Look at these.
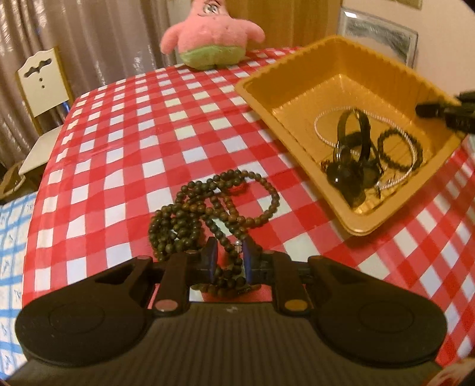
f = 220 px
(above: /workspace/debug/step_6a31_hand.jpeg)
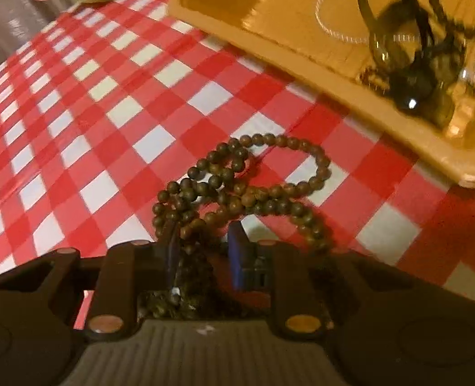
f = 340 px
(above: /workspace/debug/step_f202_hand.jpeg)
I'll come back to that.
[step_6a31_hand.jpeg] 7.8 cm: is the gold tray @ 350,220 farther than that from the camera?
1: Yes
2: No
1

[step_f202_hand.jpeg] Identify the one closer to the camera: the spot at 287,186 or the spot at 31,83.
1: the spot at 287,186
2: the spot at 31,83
1

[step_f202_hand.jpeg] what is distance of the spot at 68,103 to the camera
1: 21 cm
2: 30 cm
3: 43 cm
2

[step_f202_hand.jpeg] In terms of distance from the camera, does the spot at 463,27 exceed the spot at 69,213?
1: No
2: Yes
1

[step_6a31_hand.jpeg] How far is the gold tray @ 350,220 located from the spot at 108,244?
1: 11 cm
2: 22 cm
2

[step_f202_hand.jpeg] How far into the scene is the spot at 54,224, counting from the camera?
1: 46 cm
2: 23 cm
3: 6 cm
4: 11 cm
2

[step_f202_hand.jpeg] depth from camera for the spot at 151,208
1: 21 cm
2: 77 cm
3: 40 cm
1

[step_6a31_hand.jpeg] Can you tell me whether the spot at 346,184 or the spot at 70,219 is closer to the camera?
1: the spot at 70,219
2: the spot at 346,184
2

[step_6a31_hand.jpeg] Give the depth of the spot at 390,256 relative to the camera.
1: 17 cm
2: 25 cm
1

